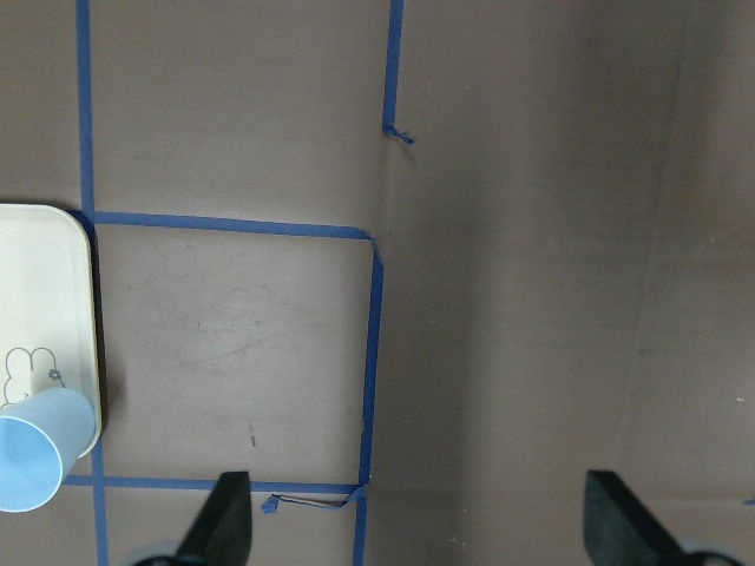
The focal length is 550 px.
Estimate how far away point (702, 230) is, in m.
0.48
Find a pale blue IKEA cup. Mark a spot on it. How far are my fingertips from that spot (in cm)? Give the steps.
Where the fingertips would meet: pixel (422, 481), depth ≈ 16.0 cm
Pale blue IKEA cup: pixel (45, 429), depth ≈ 39.6 cm
Forward = object depth - fingertip depth = 39.6 - 16.0 = 23.6 cm
Right of the fingertips ≈ -25.5 cm
Down from the fingertips ≈ 4.7 cm
Total distance = √(forward² + right² + down²) = √(23.6² + (-25.5)² + 4.7²) = 35.1 cm
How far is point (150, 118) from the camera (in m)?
0.43
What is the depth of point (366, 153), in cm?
44.8
